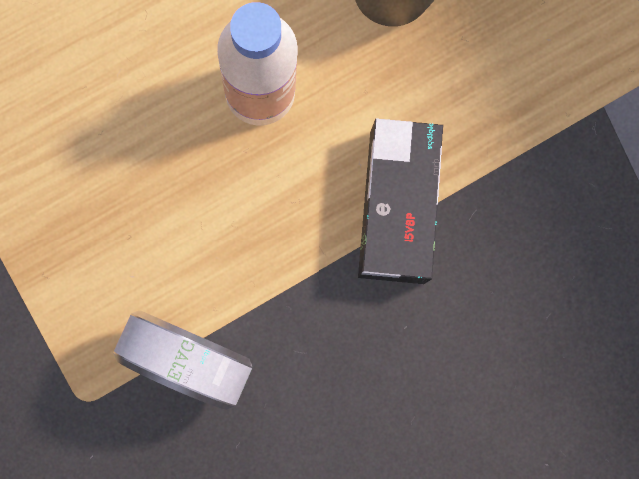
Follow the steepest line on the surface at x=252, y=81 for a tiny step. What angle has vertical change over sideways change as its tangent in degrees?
64°.

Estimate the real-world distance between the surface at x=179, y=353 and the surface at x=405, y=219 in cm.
17.6 cm.

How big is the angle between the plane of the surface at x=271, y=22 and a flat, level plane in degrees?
0°.

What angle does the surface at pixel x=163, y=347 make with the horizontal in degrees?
13°.

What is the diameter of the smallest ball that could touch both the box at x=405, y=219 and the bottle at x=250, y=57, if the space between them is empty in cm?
5.9 cm.

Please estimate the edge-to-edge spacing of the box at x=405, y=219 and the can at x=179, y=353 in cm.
9.3 cm.

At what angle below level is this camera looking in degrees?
81°.

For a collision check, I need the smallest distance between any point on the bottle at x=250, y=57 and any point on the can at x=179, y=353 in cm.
15.2 cm.

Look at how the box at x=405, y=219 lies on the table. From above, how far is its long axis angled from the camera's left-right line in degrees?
85°.

